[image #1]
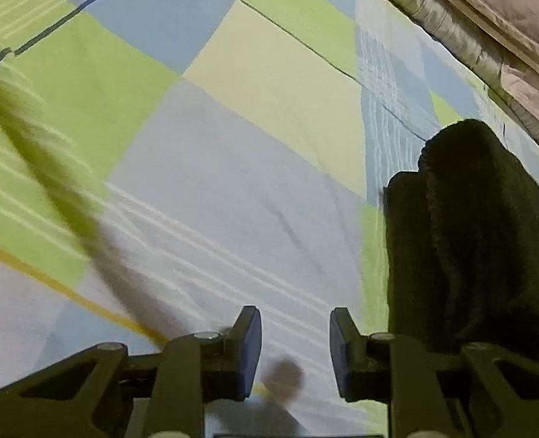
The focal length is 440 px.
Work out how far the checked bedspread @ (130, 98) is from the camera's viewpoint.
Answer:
Somewhere near 21.4 centimeters.
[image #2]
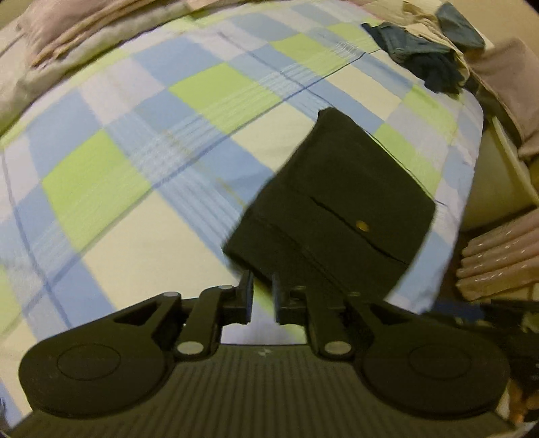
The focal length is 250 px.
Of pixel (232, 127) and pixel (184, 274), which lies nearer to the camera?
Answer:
Pixel (184, 274).
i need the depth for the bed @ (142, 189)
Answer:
About 33.1 centimeters.
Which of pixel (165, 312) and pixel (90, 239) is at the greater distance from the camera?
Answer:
Pixel (90, 239) is the farther one.
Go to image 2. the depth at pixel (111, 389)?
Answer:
It's 4.0 centimeters away.
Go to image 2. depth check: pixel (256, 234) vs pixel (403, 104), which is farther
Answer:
Pixel (403, 104) is further.
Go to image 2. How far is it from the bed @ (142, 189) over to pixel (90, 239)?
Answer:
Straight line: 10.3 centimeters.
